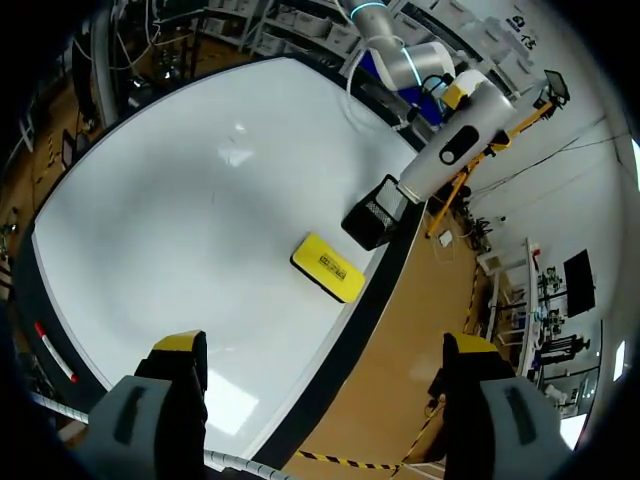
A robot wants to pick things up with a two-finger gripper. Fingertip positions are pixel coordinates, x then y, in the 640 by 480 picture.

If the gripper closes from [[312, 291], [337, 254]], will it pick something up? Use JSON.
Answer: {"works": true}

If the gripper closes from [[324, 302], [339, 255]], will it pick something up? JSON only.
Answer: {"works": true}

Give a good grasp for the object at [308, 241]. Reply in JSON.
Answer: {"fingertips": [[341, 313], [350, 260]]}

